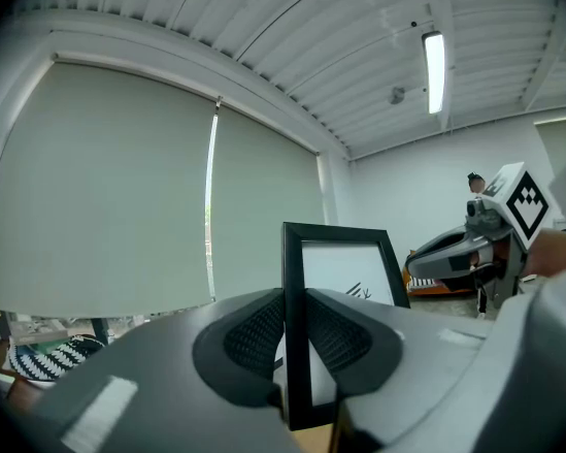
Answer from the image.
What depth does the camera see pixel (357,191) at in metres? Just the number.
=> 3.01
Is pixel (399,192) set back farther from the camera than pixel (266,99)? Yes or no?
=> Yes
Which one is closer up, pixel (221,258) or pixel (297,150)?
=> pixel (221,258)
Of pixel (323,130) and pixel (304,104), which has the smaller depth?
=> pixel (304,104)
